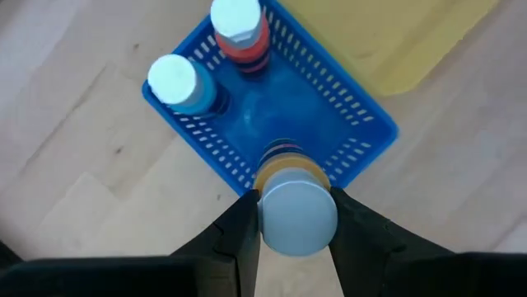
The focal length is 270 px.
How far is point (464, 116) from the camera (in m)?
0.235
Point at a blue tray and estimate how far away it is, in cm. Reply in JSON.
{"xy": [306, 104], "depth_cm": 23.8}
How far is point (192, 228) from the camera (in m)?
0.256
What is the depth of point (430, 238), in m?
0.246
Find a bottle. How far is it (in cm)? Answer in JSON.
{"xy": [239, 19], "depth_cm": 13.9}
